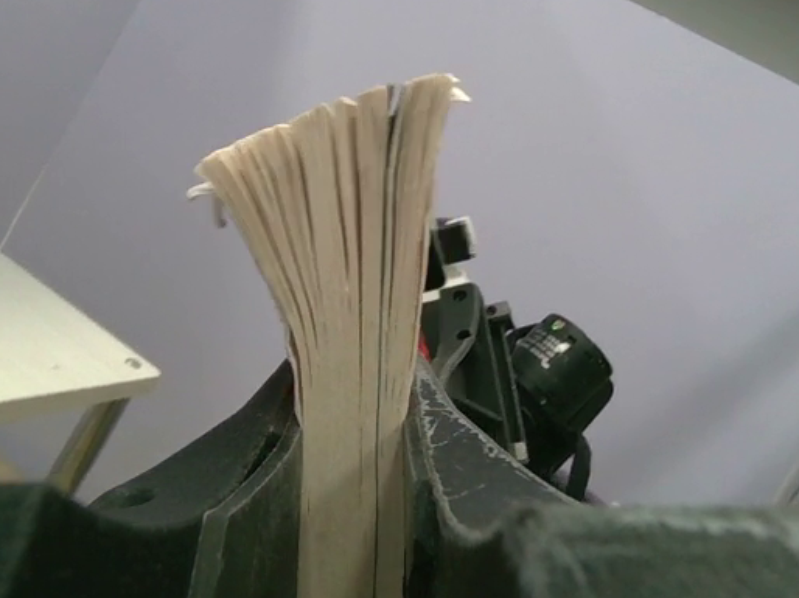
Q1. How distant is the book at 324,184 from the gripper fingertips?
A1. 58 mm

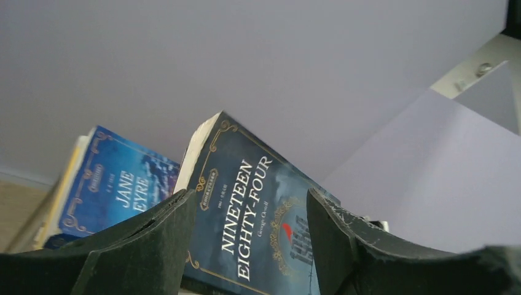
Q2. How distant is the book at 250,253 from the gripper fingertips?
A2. 97 mm

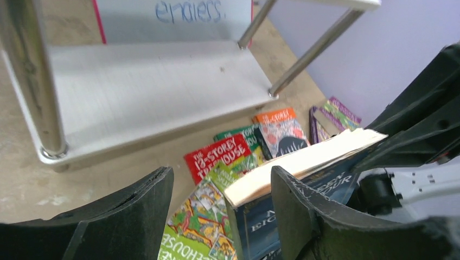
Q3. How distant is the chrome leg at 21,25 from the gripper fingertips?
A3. 159 mm

